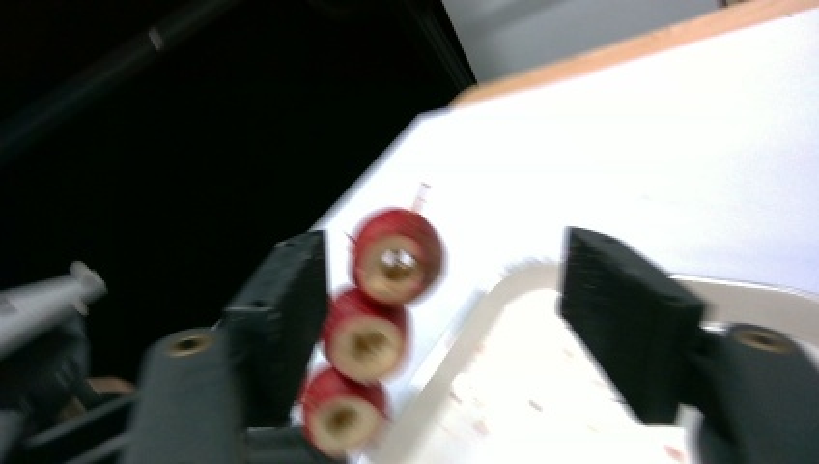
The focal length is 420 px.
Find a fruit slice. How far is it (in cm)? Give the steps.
Position in the image: (366, 325)
Endpoints: (348, 375), (377, 306)
Apparent span = sqrt((377 - 348)**2 + (375 - 306)**2) = 75 px
Real span ~ 2.5 cm
Depth = focal length * real span / apparent span = 420 * 2.5 / 75 = 14.0 cm
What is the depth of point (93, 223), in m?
1.06
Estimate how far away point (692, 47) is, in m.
0.32
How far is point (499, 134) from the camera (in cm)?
41.5
